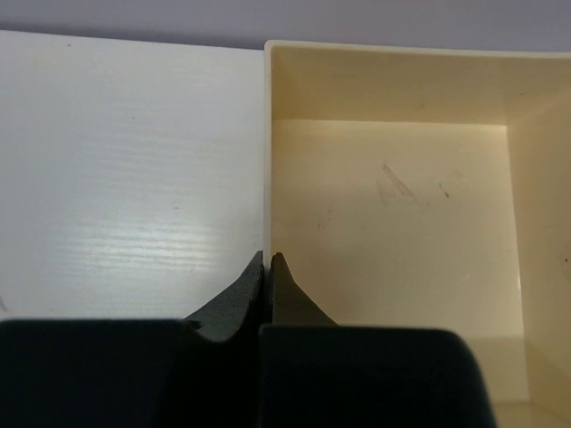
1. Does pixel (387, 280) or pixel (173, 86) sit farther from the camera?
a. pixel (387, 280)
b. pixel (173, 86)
b
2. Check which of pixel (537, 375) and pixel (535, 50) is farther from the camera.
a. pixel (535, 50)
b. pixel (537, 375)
a
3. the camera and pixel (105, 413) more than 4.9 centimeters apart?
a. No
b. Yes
a
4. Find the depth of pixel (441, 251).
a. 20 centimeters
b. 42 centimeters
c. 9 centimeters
a
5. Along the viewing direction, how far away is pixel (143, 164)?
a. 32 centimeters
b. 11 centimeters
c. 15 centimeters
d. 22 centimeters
d
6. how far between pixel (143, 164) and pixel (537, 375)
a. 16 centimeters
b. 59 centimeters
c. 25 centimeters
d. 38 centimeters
c
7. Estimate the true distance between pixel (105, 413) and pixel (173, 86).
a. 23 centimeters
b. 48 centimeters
a
